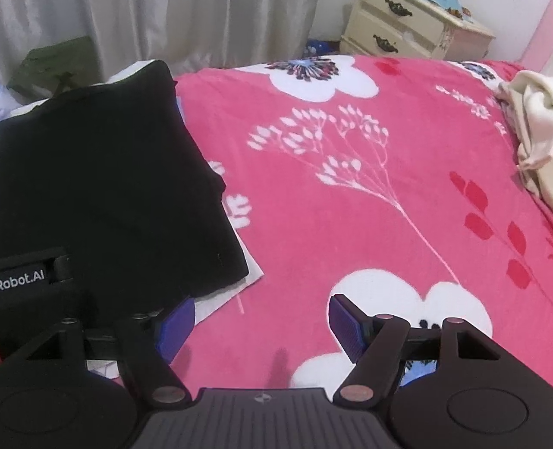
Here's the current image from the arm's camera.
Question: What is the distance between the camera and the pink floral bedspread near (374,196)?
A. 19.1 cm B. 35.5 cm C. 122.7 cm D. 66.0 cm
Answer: B. 35.5 cm

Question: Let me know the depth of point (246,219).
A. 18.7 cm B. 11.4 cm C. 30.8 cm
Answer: C. 30.8 cm

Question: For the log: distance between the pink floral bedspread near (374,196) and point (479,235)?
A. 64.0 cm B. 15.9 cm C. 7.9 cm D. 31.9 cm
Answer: B. 15.9 cm

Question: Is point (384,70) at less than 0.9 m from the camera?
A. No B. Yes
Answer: B. Yes

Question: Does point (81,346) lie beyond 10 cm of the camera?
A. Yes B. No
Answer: B. No

